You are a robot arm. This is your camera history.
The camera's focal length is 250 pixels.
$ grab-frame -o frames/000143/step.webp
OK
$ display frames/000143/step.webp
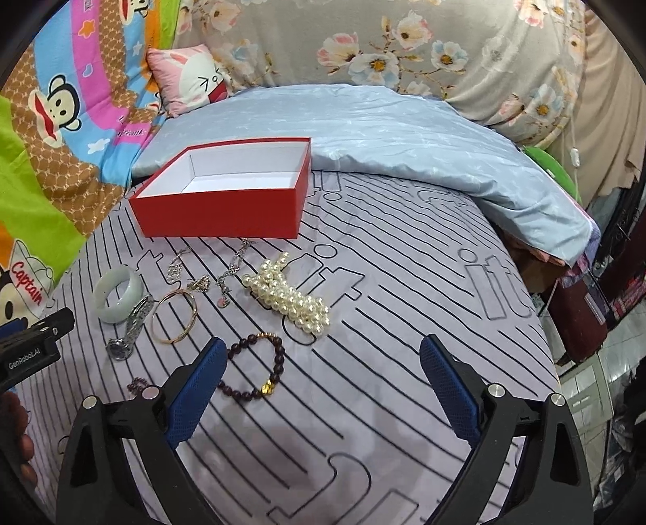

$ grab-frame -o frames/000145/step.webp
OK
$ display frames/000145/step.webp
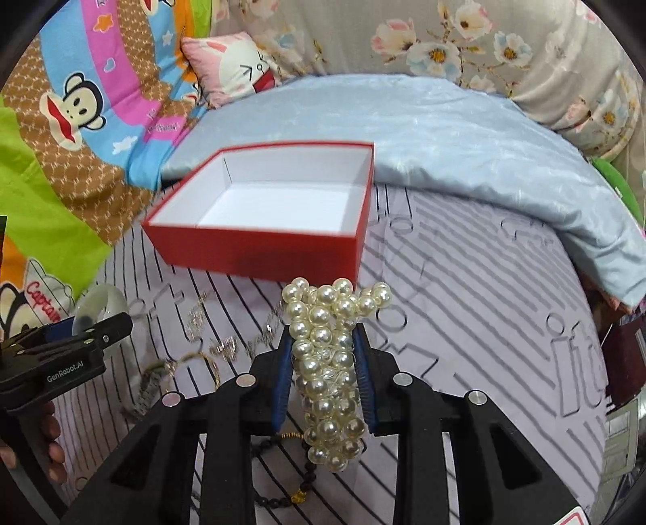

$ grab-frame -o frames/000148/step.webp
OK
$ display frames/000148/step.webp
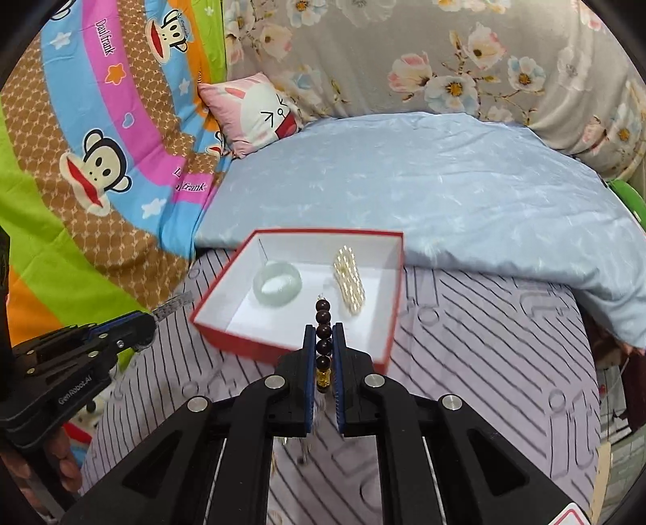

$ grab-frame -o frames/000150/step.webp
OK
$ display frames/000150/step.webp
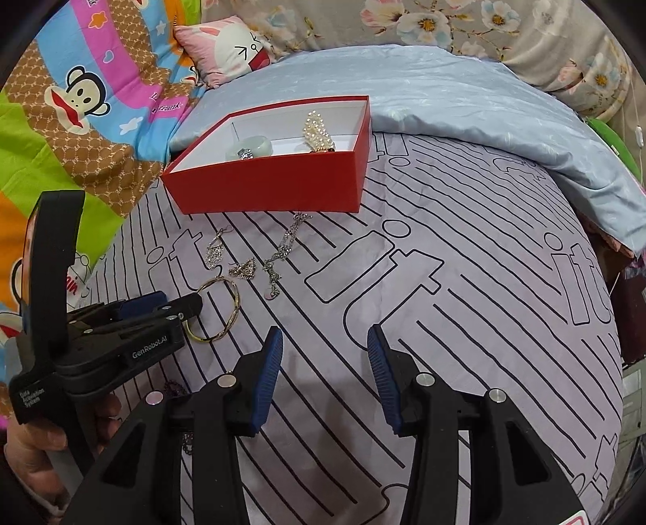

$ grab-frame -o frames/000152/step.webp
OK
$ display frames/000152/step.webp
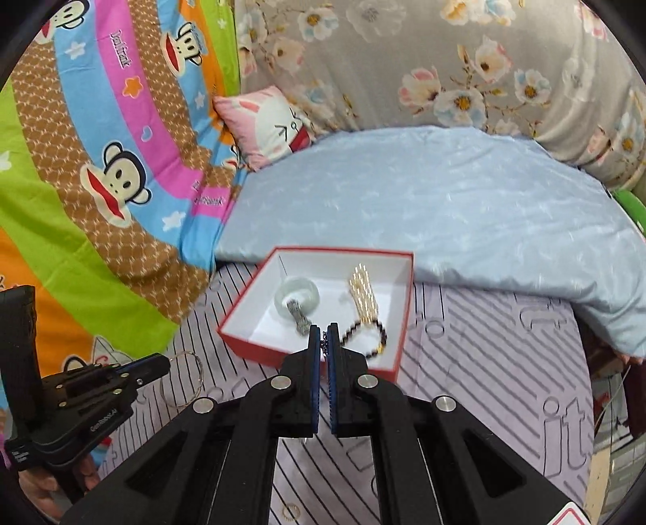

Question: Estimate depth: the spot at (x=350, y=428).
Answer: Around 65 mm.

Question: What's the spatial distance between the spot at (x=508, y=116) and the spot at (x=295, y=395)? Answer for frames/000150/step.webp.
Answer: Around 533 mm.

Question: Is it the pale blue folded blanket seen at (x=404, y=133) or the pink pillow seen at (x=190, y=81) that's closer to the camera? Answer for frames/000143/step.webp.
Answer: The pale blue folded blanket.

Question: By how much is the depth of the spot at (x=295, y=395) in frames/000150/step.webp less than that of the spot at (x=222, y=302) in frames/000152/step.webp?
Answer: 282 mm.

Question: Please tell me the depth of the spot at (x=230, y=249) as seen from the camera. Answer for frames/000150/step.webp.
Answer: Around 231 mm.

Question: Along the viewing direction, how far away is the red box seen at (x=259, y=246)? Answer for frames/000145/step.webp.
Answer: Around 196 mm.

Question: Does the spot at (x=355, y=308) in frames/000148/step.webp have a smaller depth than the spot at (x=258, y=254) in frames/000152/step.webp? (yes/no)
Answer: Yes.

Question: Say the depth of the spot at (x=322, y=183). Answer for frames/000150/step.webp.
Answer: Around 211 mm.

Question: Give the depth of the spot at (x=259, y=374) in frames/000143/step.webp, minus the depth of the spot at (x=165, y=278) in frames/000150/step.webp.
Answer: -43 mm.

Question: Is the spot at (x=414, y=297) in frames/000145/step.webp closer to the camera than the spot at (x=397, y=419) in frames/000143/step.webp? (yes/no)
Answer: No.

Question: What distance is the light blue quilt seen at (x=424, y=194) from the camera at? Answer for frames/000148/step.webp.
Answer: Around 424 mm.

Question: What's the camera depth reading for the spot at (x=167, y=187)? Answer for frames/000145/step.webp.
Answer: Around 403 mm.

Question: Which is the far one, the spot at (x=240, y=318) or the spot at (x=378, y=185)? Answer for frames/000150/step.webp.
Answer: The spot at (x=378, y=185).

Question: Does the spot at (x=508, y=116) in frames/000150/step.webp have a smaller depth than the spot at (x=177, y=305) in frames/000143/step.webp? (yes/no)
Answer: No.

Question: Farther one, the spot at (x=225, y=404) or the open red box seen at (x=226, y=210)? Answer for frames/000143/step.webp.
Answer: The open red box seen at (x=226, y=210).

